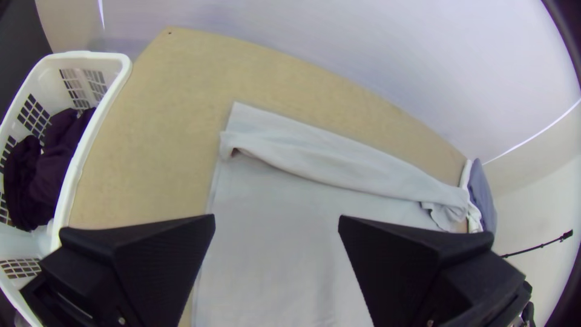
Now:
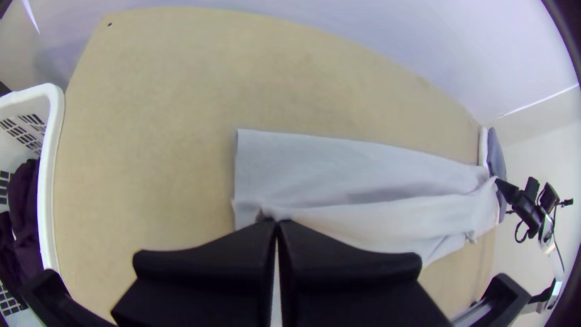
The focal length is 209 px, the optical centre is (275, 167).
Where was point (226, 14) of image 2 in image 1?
[244, 43]
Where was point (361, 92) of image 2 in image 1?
[329, 102]
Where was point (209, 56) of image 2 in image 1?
[228, 65]
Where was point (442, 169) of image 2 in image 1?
[402, 168]
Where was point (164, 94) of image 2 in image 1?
[197, 80]
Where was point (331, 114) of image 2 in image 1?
[300, 109]
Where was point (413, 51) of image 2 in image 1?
[395, 85]
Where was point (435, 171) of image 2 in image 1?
[393, 167]
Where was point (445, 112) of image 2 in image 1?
[419, 134]
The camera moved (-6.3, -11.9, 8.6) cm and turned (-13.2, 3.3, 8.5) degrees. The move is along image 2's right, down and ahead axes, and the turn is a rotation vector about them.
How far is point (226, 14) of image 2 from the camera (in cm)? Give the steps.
In image 1: (244, 43)
Lens distortion: too large to triangulate
Estimated depth: about 21.7 cm
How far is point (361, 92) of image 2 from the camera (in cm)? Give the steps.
In image 1: (329, 102)
Lens distortion: too large to triangulate
Estimated depth: about 26.0 cm
